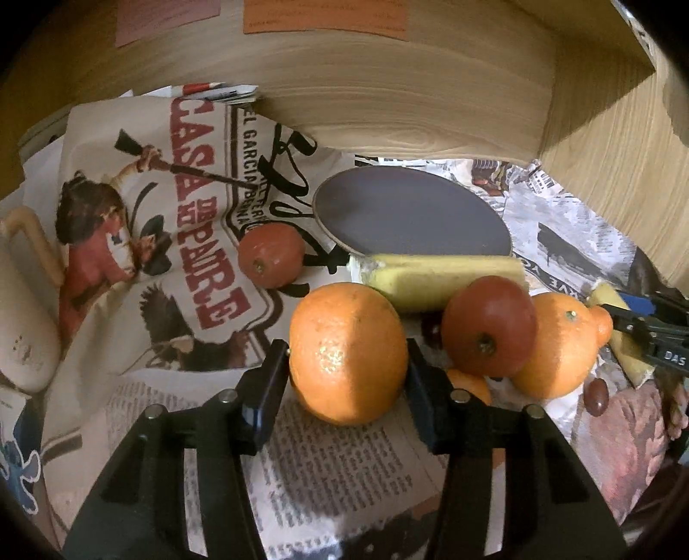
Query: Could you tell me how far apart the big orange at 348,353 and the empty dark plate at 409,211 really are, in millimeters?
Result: 206 millimeters
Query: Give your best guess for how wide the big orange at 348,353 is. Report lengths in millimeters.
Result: 45 millimeters
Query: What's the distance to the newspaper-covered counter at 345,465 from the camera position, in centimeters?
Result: 10 centimeters
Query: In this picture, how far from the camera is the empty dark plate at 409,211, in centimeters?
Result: 26 centimeters
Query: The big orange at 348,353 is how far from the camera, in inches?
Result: 3 inches
